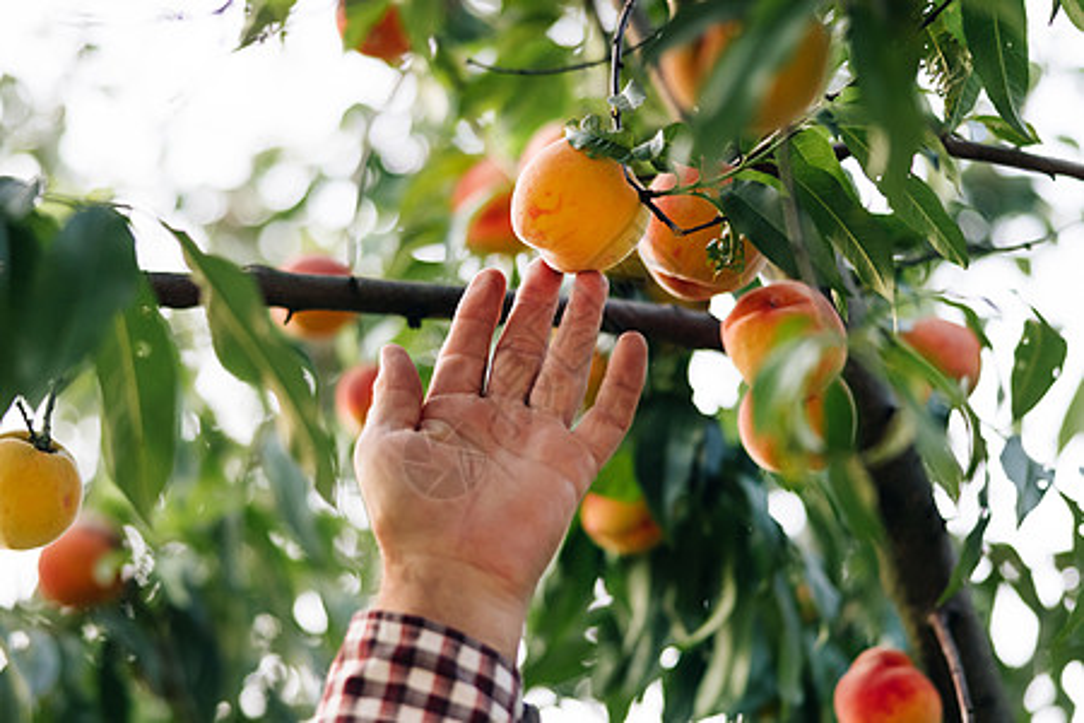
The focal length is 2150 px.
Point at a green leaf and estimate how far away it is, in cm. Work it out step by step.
Location: (263, 357)
Edge pixels: (174, 230), (331, 500)
Size in pixels = sqrt((331 - 174)^2 + (500 - 230)^2) = 312 px
Physical size ≈ 13.2 cm
Depth = focal length * physical size / size in pixels = 2150 * 13.2 / 312 = 91.0 cm
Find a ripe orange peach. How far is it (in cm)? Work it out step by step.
Location: (779, 87)
Edge pixels: (661, 66), (825, 78)
Size in pixels = sqrt((825 - 661)^2 + (78 - 66)^2) = 164 px
Physical size ≈ 6.9 cm
Depth = focal length * physical size / size in pixels = 2150 * 6.9 / 164 = 90.5 cm
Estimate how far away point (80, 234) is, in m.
0.84
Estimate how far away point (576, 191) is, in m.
1.04
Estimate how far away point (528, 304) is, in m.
1.12
